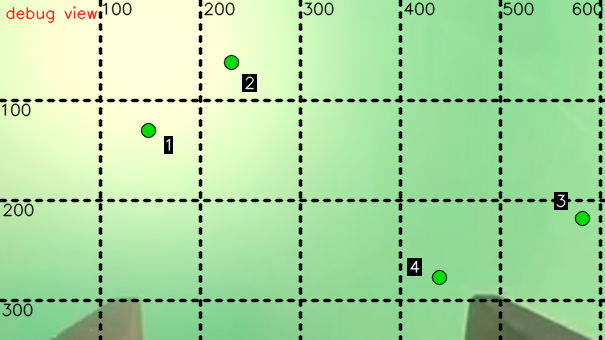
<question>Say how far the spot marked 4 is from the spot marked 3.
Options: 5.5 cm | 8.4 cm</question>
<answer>5.5 cm</answer>
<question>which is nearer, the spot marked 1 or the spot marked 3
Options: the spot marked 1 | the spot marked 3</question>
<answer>the spot marked 1</answer>
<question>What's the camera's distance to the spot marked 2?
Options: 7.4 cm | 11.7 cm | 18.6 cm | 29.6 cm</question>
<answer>18.6 cm</answer>
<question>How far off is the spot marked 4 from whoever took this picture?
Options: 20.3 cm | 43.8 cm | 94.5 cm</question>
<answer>20.3 cm</answer>
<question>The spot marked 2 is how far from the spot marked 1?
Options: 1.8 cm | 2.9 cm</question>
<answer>2.9 cm</answer>
